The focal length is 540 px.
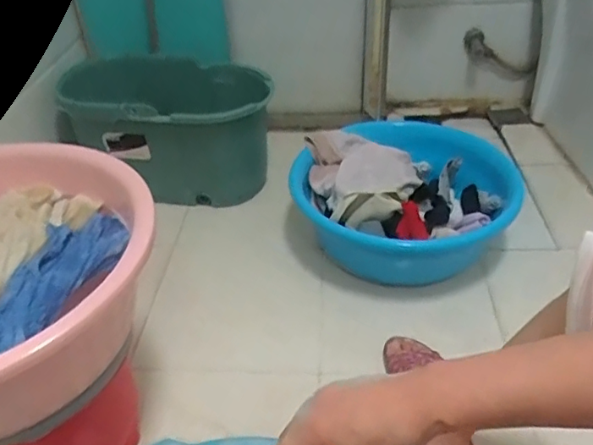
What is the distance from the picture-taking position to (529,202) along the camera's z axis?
1117mm

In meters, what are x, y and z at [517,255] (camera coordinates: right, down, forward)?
(0.412, 0.061, 1.012)

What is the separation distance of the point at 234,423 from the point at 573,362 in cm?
61.2

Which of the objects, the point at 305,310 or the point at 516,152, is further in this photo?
the point at 516,152

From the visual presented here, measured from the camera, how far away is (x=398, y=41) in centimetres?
144.0

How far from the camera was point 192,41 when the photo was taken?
4.102 ft

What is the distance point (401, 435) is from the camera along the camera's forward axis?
360 mm

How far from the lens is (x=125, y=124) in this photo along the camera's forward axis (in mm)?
1054

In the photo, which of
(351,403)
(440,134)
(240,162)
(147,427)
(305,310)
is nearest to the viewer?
(351,403)

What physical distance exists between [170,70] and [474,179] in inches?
25.78

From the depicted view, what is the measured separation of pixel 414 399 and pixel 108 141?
0.907 metres

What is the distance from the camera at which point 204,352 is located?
87.7 cm

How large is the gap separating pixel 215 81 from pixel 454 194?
55.6 cm

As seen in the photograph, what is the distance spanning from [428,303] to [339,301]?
0.152 metres

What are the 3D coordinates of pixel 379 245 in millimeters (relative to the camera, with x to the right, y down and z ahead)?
(131, 37, 856)

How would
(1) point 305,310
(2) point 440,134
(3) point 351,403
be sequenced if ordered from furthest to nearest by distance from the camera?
(2) point 440,134
(1) point 305,310
(3) point 351,403

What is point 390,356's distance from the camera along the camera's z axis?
823 mm

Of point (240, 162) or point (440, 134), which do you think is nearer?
point (440, 134)

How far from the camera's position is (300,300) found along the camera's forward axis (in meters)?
0.953

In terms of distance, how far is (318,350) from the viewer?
0.866m

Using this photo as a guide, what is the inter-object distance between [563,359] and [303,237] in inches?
29.77

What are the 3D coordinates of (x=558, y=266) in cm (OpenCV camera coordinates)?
(46.9, 7.9, 96.9)
